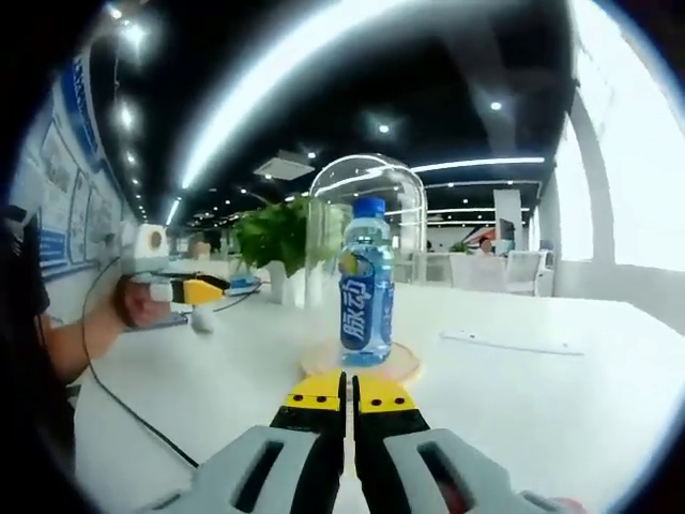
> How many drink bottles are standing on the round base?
One
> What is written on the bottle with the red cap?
The cap is blue; the label reads 脉动.
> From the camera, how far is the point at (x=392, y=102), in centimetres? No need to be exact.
About 229 cm.
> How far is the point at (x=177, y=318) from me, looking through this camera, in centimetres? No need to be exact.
About 38 cm.
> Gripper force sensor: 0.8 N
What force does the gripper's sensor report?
The gripper's force sensor reports 0.8 N.
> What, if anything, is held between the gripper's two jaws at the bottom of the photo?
Nothing
